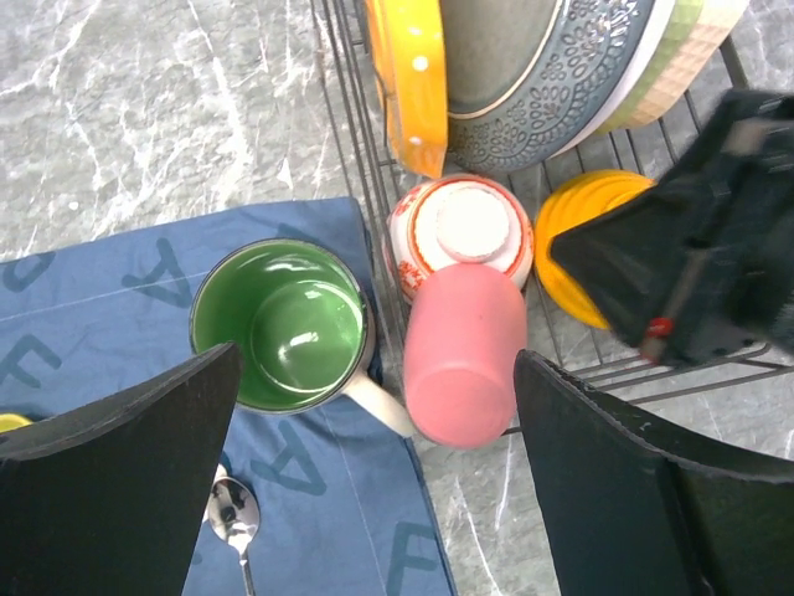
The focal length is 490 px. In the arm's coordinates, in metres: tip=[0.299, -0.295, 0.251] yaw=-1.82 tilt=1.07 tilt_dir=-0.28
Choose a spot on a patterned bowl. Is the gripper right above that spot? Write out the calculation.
Patterned bowl: pixel (566, 81)
Going straight down, the gripper lands at: (373, 376)
Error right in the picture ≈ 0.102 m
Error up in the picture ≈ 0.160 m
Picture right, in the arm's axes = (cos(yaw), sin(yaw)) = (cos(-1.82), sin(-1.82)) = (-0.247, -0.969)
Picture up, in the arm's axes = (-sin(yaw), cos(yaw)) = (0.969, -0.247)
Move = error right × picture right + error up × picture up = 0.102 × (-0.247, -0.969) + 0.160 × (0.969, -0.247) = (0.130, -0.138) m
New position = tip + move = (0.299, -0.295) + (0.130, -0.138) = (0.429, -0.433) m
Distance to move = √(0.130² + (-0.138)²) = 0.190 m
Lined up (within 0.02 m)? 0.190 ≥ 0.02, so no
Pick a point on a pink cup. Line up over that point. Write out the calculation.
Pink cup: pixel (467, 325)
Going straight down, the gripper lands at: (373, 376)
Error right in the picture ≈ 0.046 m
Error up in the picture ≈ 0.024 m
Picture right, in the arm's axes = (cos(yaw), sin(yaw)) = (cos(-1.82), sin(-1.82)) = (-0.247, -0.969)
Picture up, in the arm's axes = (-sin(yaw), cos(yaw)) = (0.969, -0.247)
Move = error right × picture right + error up × picture up = 0.046 × (-0.247, -0.969) + 0.024 × (0.969, -0.247) = (0.012, -0.051) m
New position = tip + move = (0.299, -0.295) + (0.012, -0.051) = (0.311, -0.346) m
Distance to move = √(0.012² + (-0.051)²) = 0.052 m
Lined up to begin with (within 0.02 m)? 0.052 ≥ 0.02, so no
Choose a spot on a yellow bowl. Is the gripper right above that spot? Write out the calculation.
Yellow bowl: pixel (593, 193)
Going straight down, the gripper lands at: (373, 376)
Error right in the picture ≈ 0.156 m
Error up in the picture ≈ 0.135 m
Picture right, in the arm's axes = (cos(yaw), sin(yaw)) = (cos(-1.82), sin(-1.82)) = (-0.247, -0.969)
Picture up, in the arm's axes = (-sin(yaw), cos(yaw)) = (0.969, -0.247)
Move = error right × picture right + error up × picture up = 0.156 × (-0.247, -0.969) + 0.135 × (0.969, -0.247) = (0.092, -0.185) m
New position = tip + move = (0.299, -0.295) + (0.092, -0.185) = (0.391, -0.480) m
Distance to move = √(0.092² + (-0.185)²) = 0.207 m
Lined up (within 0.02 m)? 0.207 ≥ 0.02, so no
